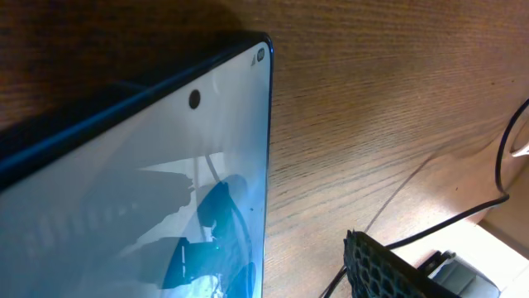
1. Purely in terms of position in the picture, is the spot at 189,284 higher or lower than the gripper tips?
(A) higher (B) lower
(B)
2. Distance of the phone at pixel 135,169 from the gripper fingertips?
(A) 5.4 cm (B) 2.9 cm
(A)
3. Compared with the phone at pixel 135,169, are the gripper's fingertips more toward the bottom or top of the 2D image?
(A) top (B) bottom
(B)
